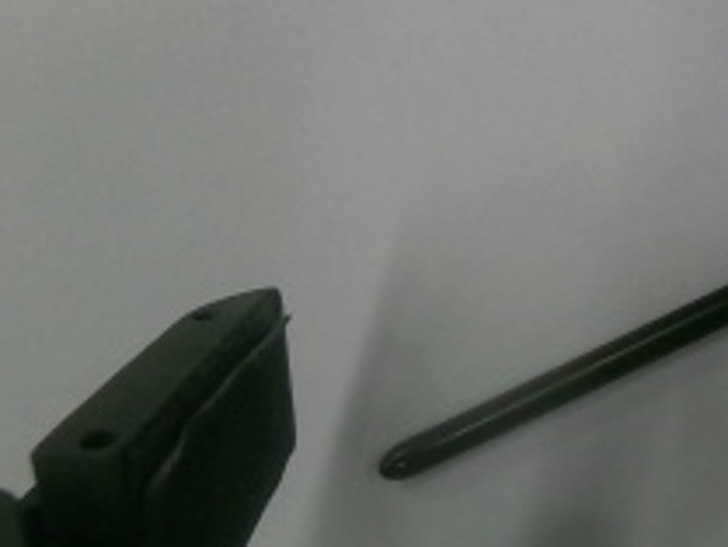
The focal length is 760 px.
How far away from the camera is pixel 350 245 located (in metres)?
0.130

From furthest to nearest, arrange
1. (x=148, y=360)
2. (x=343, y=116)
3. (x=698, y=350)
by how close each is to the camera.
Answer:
1. (x=343, y=116)
2. (x=698, y=350)
3. (x=148, y=360)

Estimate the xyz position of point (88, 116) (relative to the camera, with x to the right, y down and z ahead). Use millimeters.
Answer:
(-48, -28, 145)

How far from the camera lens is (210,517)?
0.256 feet

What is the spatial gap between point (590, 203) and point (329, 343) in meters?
0.049

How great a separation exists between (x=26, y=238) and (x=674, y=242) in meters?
0.112

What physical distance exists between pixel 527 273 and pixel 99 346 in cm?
7.4

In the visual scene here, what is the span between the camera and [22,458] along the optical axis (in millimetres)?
139

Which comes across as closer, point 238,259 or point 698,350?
point 698,350

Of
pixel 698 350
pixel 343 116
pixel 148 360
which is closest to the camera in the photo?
pixel 148 360

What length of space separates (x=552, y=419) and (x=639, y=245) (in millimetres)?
32

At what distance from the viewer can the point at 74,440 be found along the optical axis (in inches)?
2.67

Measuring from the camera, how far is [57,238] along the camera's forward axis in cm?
14.3

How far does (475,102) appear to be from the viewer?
5.05 inches

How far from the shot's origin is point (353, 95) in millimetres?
134

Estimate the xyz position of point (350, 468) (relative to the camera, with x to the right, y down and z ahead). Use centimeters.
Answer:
(-0.2, 3.2, 12.5)

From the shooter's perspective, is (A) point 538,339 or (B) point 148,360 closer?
(B) point 148,360

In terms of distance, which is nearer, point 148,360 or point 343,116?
point 148,360

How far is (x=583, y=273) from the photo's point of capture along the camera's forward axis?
12.0cm

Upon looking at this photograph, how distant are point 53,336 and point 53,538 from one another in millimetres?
79

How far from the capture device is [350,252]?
0.130m

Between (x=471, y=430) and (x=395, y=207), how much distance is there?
3.9 centimetres

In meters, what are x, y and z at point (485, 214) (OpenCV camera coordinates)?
(0.021, -0.010, 0.125)
